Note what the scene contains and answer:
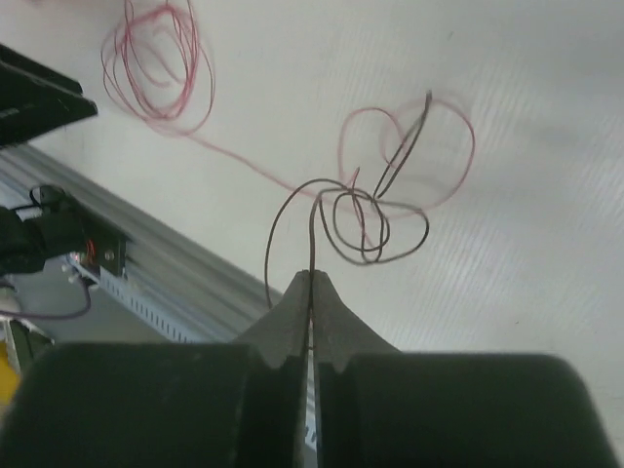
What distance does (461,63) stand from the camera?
269 mm

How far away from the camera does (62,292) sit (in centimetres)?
65.9

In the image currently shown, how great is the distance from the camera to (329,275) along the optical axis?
36.4cm

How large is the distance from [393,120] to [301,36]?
108 mm

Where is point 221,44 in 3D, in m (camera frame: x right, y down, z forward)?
(-0.089, -0.179, 0.360)

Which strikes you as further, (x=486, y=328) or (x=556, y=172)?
(x=486, y=328)

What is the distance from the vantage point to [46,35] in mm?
486

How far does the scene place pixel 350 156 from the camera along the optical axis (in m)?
0.324

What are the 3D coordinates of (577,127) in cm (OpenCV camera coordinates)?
(17.1, -6.8, 24.6)

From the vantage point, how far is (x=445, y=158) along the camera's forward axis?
28.7cm

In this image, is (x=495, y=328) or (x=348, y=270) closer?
(x=495, y=328)

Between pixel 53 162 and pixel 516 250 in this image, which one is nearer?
pixel 516 250

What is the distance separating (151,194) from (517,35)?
407 millimetres

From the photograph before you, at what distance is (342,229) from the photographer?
1.129 ft

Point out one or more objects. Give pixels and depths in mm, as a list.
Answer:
- dark knot [366, 224]: 331 mm

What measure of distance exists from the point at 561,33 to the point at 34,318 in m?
0.936

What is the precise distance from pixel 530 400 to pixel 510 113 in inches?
10.87

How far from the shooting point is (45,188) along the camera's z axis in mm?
566
